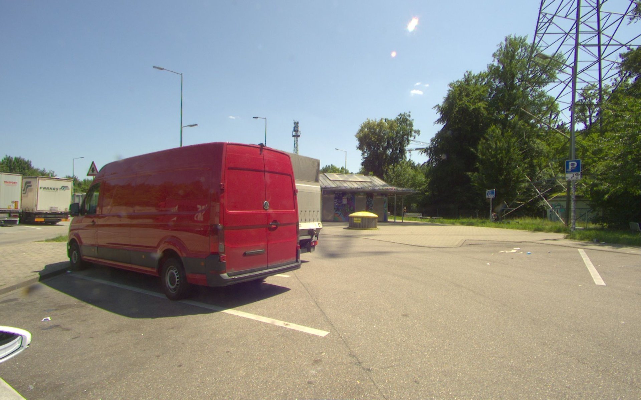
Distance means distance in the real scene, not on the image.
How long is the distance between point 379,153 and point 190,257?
199 ft

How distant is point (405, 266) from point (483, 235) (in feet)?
37.3

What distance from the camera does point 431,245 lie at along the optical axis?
13.7m

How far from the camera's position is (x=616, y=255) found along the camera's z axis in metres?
10.6

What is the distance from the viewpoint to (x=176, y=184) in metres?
5.53

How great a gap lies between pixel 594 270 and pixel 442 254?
12.9 feet

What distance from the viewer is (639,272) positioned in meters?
7.71

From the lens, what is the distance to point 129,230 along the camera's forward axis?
20.9 ft

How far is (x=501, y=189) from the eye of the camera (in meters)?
31.3

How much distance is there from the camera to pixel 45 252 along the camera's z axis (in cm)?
1016

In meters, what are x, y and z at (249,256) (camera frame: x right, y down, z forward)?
(-1.15, 0.78, 5.24)

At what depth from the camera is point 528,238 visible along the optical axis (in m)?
16.2

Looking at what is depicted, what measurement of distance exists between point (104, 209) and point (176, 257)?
9.65ft

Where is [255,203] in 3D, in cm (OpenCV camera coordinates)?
(-107, -5, 536)

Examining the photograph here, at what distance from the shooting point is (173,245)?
5.37 meters

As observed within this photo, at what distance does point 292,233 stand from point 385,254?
18.9ft

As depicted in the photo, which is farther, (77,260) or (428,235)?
(428,235)

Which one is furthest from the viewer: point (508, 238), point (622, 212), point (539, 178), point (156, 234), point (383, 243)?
point (539, 178)

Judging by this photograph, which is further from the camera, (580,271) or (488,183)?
(488,183)

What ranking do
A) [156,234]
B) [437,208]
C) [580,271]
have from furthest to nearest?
[437,208]
[580,271]
[156,234]

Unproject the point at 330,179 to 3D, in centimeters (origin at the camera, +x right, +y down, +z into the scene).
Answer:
(88, -236, 3029)

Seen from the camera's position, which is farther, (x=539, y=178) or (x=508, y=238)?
(x=539, y=178)

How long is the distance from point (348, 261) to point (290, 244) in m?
3.92
